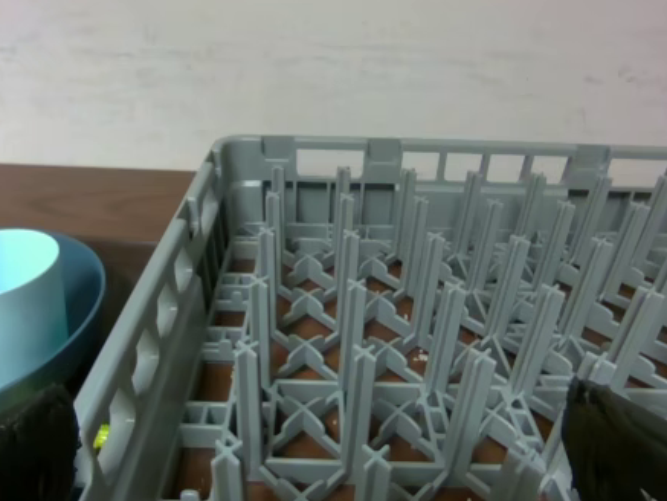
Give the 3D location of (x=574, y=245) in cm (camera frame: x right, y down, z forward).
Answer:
(20.7, -0.5, 43.6)

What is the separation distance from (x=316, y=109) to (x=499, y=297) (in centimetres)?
32.1

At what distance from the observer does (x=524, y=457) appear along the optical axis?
251 millimetres

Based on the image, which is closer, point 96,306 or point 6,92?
point 96,306

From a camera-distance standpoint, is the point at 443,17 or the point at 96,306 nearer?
the point at 96,306

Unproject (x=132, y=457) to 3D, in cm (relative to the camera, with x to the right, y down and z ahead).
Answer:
(-8.5, 8.8, 20.6)

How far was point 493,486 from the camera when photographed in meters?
0.247

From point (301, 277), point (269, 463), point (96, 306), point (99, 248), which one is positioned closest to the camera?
point (269, 463)

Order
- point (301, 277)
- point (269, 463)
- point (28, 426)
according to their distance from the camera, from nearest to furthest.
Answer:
1. point (28, 426)
2. point (269, 463)
3. point (301, 277)

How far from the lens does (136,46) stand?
0.530m

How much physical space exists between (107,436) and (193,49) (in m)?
0.450

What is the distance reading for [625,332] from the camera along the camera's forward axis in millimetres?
301

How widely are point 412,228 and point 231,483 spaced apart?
23.3 cm

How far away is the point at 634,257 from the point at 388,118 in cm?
28.1

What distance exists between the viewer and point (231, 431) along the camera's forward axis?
27.2cm

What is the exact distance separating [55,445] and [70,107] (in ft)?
1.905

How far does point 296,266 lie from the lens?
1.331 feet

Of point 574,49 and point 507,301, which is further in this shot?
point 574,49

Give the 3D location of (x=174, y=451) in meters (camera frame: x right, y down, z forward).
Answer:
(-0.084, 0.106, 0.258)

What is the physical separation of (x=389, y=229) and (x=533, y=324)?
0.615 ft

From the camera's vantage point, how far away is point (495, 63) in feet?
1.738

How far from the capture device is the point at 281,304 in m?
0.374

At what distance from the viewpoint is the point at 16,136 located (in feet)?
1.922
